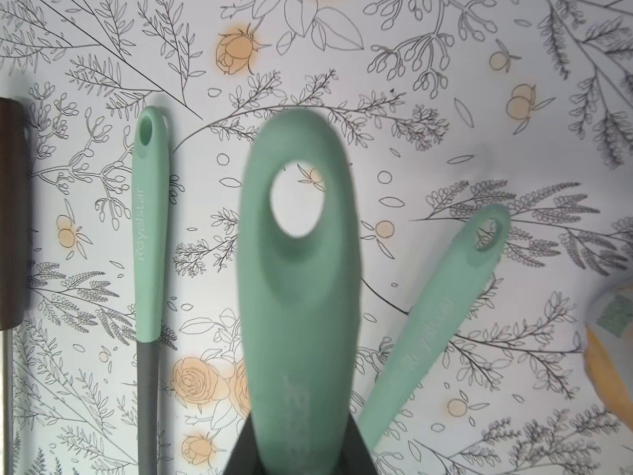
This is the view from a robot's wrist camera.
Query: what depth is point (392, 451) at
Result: 18.5 cm
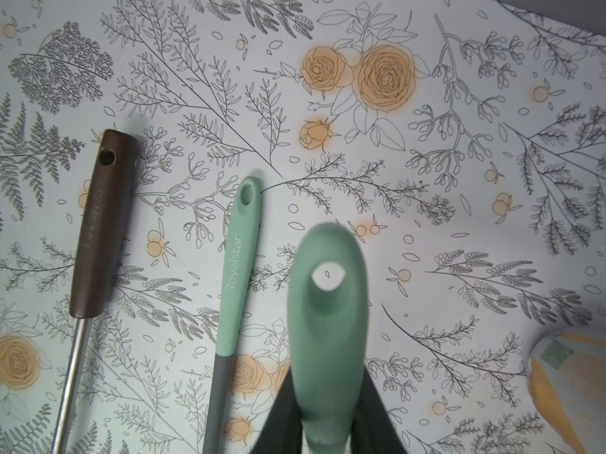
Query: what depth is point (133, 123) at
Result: 18.7 cm
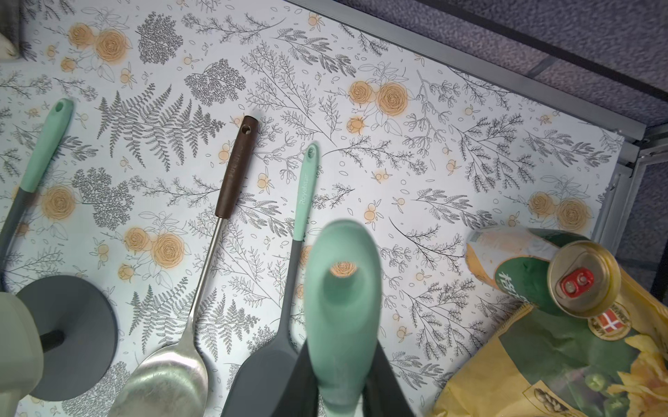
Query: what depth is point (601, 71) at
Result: 28.1 cm
